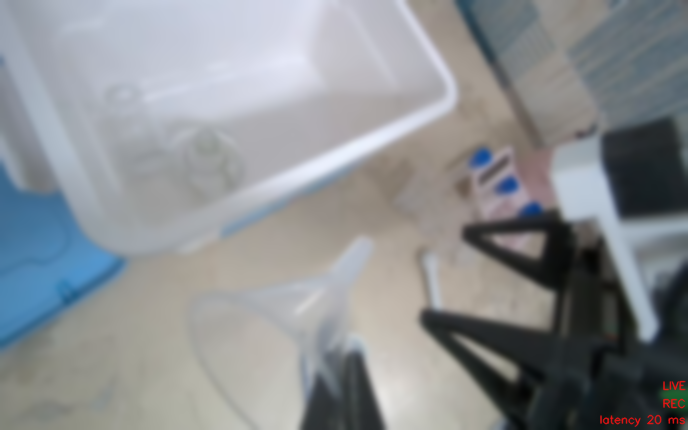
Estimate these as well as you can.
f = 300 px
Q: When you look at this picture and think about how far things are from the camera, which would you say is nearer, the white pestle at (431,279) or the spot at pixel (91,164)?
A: The spot at pixel (91,164)
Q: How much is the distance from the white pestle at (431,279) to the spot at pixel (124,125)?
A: 42.1 cm
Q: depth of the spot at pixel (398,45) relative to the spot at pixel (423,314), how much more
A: 12.7 cm
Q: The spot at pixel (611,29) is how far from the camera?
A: 49.4 cm
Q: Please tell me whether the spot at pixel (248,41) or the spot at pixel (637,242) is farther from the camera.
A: The spot at pixel (248,41)
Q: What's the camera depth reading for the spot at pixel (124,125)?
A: 34.3 cm
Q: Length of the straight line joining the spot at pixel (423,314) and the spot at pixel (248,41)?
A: 36.2 cm
